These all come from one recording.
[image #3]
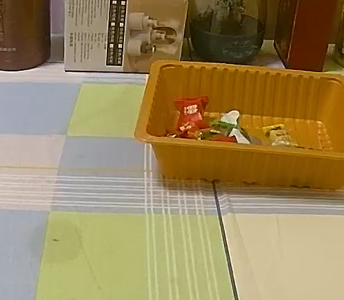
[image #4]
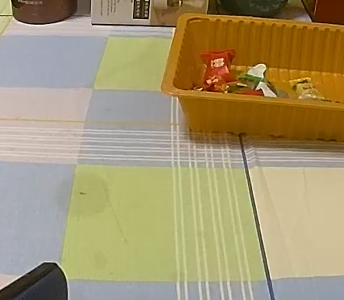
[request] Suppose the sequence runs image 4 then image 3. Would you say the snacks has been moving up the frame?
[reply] no
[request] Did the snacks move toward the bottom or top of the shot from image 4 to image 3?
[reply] bottom
